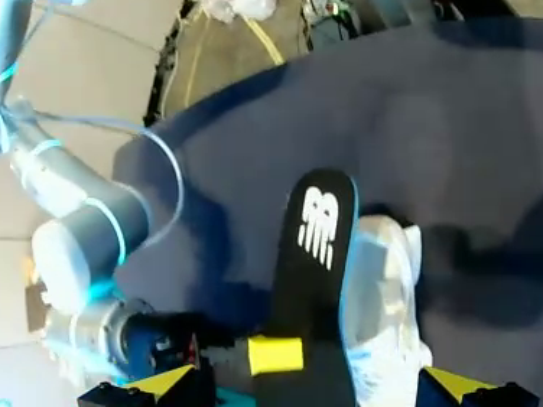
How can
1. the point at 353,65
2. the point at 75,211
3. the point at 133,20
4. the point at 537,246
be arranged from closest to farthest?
the point at 537,246, the point at 75,211, the point at 353,65, the point at 133,20

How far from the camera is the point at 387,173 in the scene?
407 millimetres

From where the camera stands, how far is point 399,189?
394 millimetres

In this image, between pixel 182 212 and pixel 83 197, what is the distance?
0.290 metres

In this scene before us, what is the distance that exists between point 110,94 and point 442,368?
248.9 centimetres

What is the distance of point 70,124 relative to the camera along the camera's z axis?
5.720ft

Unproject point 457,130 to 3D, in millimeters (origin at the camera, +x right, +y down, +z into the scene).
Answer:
(246, -110, 355)

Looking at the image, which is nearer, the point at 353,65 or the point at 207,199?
the point at 353,65

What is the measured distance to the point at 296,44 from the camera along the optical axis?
5.130ft

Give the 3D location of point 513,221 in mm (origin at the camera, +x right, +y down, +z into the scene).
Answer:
(299, 10, 295)

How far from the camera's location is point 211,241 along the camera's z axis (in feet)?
1.948

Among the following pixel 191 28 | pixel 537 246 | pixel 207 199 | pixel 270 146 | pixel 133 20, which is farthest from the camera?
pixel 191 28

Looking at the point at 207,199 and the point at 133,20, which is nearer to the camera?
the point at 207,199

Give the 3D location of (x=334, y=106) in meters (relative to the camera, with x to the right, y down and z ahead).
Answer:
(0.097, -0.162, 0.476)

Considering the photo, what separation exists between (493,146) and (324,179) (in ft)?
0.878

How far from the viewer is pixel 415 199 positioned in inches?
14.90

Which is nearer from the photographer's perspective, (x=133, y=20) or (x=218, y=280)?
(x=218, y=280)

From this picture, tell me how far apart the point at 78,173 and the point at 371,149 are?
442 millimetres

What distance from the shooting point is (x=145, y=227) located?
41.5cm

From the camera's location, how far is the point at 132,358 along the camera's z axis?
10.07 inches

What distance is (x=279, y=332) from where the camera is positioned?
8.72 inches

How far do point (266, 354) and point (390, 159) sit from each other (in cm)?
31.9

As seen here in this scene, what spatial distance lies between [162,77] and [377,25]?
208.9 cm
